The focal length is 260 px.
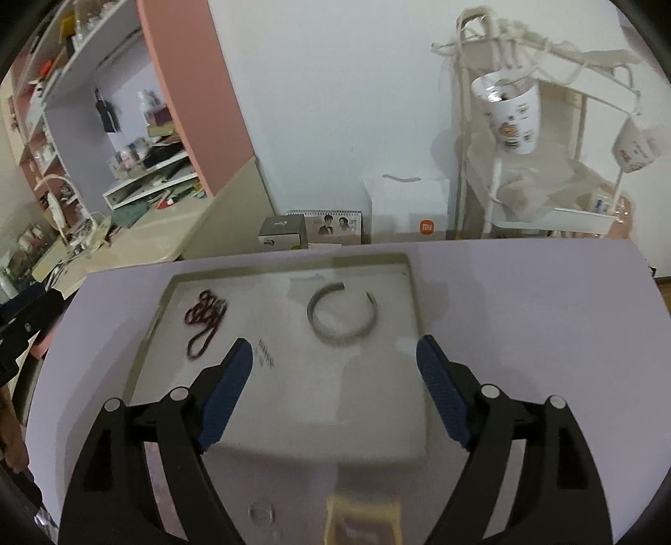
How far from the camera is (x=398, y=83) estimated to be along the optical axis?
49.0 centimetres

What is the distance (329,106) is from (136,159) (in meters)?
0.64

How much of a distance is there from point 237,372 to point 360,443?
12.8cm

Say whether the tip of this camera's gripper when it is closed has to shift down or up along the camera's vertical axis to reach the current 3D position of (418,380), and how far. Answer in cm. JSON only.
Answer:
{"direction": "down", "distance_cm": 5.1}

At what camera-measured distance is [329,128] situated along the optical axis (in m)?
0.61

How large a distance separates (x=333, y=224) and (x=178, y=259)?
1.667 ft

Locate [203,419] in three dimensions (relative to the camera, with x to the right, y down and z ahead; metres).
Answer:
(-0.040, 0.044, 0.062)

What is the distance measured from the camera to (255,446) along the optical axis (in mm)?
170

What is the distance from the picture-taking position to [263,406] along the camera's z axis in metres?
0.20

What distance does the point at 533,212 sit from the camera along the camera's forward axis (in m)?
0.32

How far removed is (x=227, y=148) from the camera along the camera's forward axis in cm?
55.3

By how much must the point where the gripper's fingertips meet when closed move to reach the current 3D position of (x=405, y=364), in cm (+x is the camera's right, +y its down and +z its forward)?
(5.8, 4.0, 7.1)

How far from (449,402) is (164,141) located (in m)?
0.71

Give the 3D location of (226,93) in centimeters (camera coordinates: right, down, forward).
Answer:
(-28.1, -46.5, 51.0)

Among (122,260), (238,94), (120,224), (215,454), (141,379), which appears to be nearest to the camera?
(215,454)

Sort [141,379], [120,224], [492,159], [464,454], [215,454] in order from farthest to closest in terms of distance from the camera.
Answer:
[120,224] > [492,159] > [141,379] > [215,454] > [464,454]

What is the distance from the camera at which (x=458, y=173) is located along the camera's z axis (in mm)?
641

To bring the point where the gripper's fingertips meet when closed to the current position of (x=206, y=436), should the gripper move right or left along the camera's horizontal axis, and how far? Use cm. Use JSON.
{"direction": "left", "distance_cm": 4.0}

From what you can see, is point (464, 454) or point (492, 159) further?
point (492, 159)

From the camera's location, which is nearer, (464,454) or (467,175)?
(464,454)

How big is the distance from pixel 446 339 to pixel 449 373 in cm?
14.3

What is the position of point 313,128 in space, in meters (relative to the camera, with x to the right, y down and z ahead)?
(-0.056, -0.388, 0.616)

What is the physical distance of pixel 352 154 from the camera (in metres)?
0.66

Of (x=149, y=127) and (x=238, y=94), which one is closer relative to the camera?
(x=149, y=127)

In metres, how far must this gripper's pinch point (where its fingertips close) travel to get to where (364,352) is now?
0.09

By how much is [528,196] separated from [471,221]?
1.051 feet

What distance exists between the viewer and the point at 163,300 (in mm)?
277
